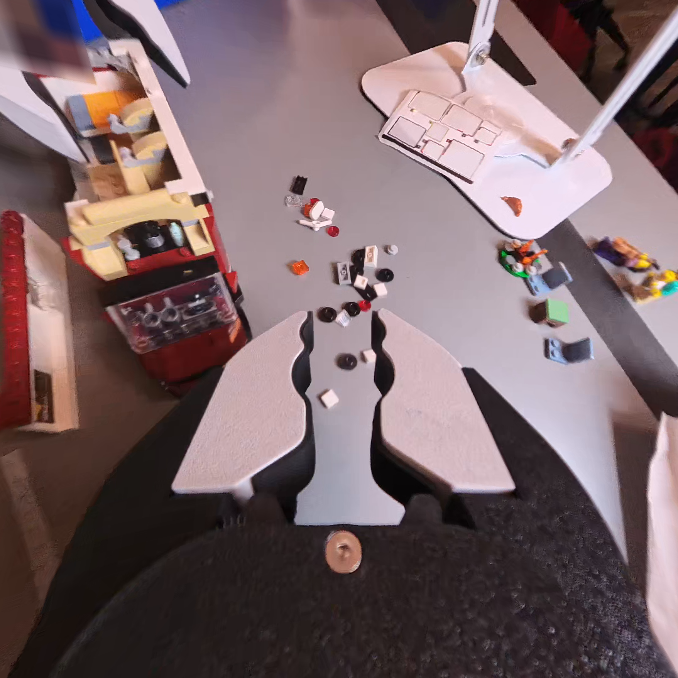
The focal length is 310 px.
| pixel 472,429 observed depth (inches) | 2.9 |
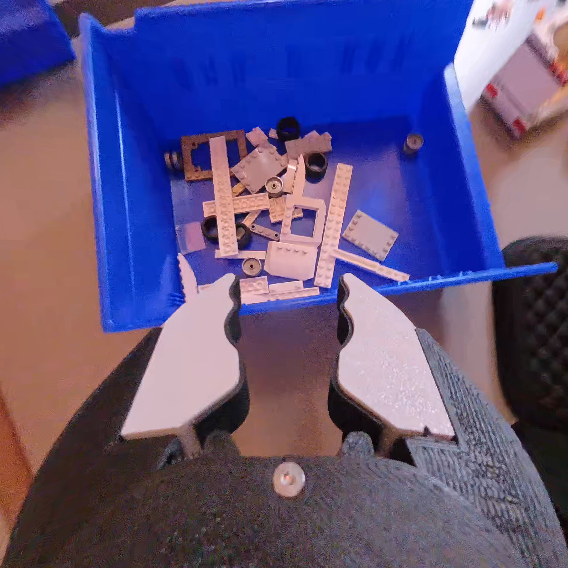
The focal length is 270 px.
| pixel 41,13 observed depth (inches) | 9.7 |
